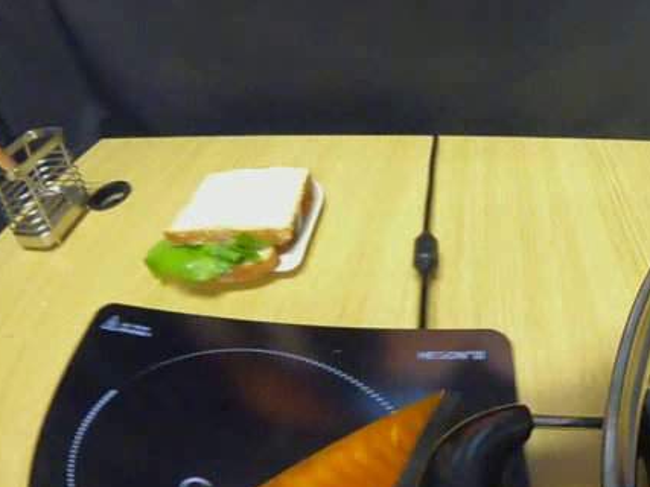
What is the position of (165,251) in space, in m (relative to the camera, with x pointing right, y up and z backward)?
(-0.132, -0.011, -0.381)

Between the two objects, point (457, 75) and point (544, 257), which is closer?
point (544, 257)

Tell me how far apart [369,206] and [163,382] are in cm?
24.4

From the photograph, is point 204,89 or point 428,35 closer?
point 428,35

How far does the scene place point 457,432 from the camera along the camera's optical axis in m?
0.120

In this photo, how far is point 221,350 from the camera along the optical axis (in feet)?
0.938

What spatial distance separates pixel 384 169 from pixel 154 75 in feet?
1.300

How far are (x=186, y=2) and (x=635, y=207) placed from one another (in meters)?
0.578

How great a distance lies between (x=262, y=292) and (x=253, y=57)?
14.27 inches

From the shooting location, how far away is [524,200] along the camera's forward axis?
15.35 inches

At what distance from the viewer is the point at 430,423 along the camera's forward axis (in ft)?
0.419

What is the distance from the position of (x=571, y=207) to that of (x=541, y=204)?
2.7 centimetres

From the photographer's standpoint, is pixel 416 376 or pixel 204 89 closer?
pixel 416 376

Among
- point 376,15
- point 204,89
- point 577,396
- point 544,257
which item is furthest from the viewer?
point 204,89

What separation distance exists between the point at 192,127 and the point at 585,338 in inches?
23.68

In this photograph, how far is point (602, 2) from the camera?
0.394 m

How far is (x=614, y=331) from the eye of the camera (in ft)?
0.854

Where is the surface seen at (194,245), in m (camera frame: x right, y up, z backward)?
(-0.105, -0.005, -0.376)

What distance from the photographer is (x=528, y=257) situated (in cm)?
33.3

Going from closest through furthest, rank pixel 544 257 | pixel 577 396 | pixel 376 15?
pixel 577 396, pixel 544 257, pixel 376 15

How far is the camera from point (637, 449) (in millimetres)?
91

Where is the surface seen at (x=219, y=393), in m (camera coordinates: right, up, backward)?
(-0.066, -0.093, -0.260)

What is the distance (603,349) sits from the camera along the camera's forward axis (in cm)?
25.3
